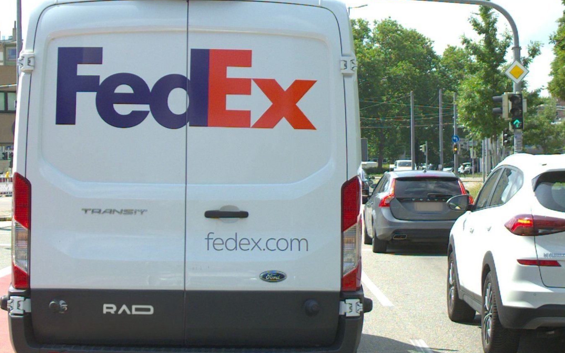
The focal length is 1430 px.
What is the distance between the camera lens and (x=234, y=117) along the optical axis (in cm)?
762

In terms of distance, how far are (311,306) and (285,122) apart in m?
0.99

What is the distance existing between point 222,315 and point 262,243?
434 mm

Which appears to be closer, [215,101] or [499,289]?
[215,101]

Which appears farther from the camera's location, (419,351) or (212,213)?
(419,351)

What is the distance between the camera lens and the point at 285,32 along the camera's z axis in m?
7.67

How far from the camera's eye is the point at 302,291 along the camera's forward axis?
7.58 m

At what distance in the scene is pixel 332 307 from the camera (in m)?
7.59

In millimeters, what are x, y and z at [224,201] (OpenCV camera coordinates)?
(-310, 130, 7562)

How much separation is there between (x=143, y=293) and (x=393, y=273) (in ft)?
41.4

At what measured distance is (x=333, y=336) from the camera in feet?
24.9

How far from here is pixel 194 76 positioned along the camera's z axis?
762 centimetres

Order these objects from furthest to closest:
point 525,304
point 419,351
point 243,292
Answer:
1. point 419,351
2. point 525,304
3. point 243,292

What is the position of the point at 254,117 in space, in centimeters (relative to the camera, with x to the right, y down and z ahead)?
(-15, -32, 763)

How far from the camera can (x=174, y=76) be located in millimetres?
7611

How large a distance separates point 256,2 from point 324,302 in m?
1.64

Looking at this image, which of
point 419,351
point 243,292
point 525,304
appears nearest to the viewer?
point 243,292

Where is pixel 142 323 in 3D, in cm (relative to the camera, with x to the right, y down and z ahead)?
(-74, 78, 758)

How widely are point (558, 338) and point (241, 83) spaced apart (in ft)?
15.0

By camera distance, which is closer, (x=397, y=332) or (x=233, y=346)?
(x=233, y=346)

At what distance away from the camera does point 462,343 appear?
1251cm

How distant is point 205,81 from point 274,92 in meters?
0.38

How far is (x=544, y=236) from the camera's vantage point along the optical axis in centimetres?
1067
